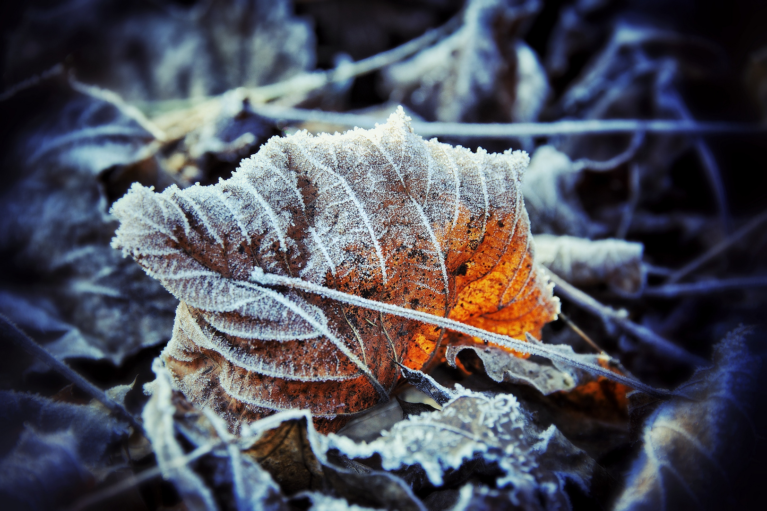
Q: distance between the dried leaf fragment seen at <345, 247> and the point at <729, 411> in inches? Format: JSON

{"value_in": 2.7}

Please give distance of the leaf stem seen at <453, 327> from the thin dry stem seen at <625, 322>. I need it in inches. Format: JSON

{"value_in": 2.2}

Of the thin dry stem seen at <625, 322> and the dried leaf fragment seen at <345, 247>, which lies nearer to the camera? Format: JSON

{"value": "dried leaf fragment"}

How far away does the leaf stem seen at <453, 327> sit from the point where this was shot in inches? Format: JSON

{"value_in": 3.4}

Judge whether the point at <729, 411> lies more than 1.4 inches away from the camera. Format: JSON

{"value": true}

Is the point at <175, 226> located more distant from the camera compared to the point at <598, 209>? Format: JSON

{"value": false}

What is the distance between the camera and the point at <496, 208> in inches? Format: JSON

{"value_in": 3.5}

